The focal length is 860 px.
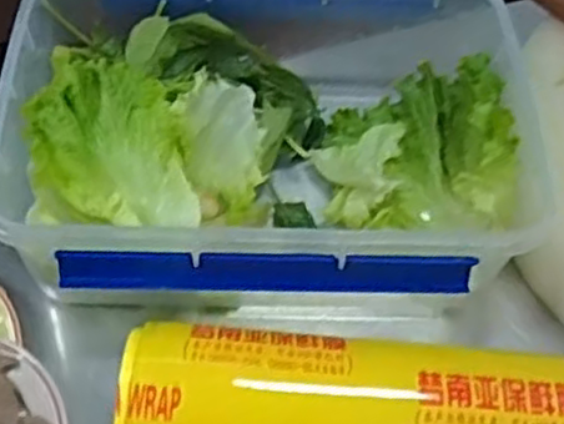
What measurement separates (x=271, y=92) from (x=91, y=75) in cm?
14.1

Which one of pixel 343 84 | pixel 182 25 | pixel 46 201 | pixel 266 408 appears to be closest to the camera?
pixel 266 408

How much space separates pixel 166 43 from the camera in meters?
0.63

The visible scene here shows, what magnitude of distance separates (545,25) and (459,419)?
31.8 cm

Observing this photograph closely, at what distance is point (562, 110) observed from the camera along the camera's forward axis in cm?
59.2

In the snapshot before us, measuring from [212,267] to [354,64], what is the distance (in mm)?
264

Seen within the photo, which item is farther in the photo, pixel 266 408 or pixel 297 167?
pixel 297 167

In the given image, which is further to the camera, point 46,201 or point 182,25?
point 182,25

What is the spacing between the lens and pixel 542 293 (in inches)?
24.05

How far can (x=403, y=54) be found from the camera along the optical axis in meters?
0.68

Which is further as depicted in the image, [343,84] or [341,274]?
[343,84]

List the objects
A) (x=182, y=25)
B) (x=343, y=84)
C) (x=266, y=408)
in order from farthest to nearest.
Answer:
1. (x=343, y=84)
2. (x=182, y=25)
3. (x=266, y=408)

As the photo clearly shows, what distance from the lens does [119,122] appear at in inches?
22.98

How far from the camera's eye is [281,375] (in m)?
0.48

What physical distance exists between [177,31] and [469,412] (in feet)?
1.11

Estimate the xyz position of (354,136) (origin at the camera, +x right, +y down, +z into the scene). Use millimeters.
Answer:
(56, -58, 657)

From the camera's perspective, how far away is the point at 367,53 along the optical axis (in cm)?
69.4

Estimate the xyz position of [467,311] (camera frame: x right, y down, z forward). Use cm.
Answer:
(13.1, 7.0, 61.0)

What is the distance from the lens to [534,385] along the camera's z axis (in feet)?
1.60

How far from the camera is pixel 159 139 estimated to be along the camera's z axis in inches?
22.29

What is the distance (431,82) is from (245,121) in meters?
0.14

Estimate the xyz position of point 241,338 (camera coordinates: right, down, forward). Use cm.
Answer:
(-2.4, 7.3, 50.1)

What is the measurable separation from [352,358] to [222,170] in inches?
6.94
